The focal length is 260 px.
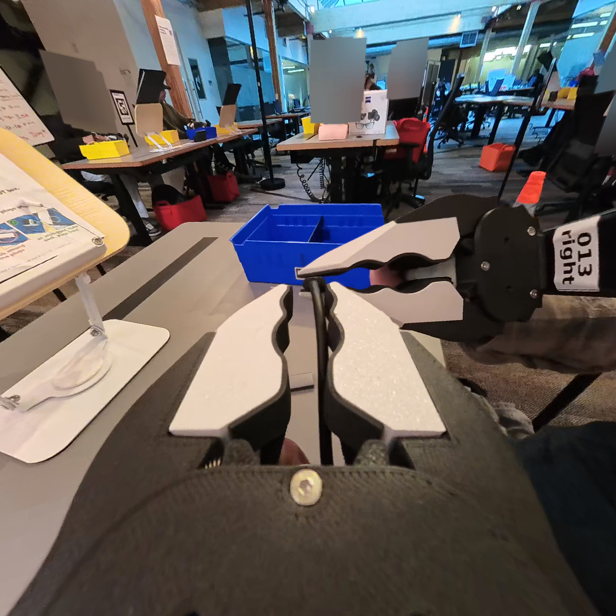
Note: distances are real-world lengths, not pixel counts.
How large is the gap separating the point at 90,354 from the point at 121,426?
1.535 feet

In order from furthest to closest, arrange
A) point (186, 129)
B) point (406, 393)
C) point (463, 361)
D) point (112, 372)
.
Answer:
point (186, 129), point (463, 361), point (112, 372), point (406, 393)

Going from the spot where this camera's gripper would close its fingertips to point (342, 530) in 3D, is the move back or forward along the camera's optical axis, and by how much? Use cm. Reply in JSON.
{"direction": "back", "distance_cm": 9.9}

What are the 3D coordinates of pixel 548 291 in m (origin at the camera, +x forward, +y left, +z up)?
(0.172, -0.160, 0.011)

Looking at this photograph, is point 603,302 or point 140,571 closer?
point 140,571

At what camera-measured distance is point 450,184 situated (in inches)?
133.29

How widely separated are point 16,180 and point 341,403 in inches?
19.68

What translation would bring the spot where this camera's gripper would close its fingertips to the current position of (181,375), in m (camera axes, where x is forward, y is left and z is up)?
(-0.066, 0.038, -0.031)

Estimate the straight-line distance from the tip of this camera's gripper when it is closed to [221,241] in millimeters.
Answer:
683

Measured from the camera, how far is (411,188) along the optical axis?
325.5cm

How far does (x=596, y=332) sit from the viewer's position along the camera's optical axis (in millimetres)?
228

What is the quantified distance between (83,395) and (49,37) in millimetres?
8415

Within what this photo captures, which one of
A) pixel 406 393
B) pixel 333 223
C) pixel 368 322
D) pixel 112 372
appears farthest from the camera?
pixel 333 223

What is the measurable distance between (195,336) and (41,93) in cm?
766.3

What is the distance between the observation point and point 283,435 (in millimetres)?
298

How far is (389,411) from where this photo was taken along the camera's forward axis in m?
0.07

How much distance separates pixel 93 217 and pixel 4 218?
3.56 inches

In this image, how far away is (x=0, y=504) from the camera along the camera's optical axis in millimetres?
269

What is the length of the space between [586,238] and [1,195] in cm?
56.2

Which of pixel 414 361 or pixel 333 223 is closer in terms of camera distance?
pixel 414 361

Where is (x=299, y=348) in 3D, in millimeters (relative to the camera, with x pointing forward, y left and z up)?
(409, 14, -64)

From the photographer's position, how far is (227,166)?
360.9cm

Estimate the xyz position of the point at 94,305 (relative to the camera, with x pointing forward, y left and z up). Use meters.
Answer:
(0.404, 0.333, 0.003)

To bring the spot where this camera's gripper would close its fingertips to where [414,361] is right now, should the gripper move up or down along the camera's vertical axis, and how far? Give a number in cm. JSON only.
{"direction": "down", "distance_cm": 2.7}

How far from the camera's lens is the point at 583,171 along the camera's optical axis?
178.2 cm

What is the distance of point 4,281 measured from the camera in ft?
0.90

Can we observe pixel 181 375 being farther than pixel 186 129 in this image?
No
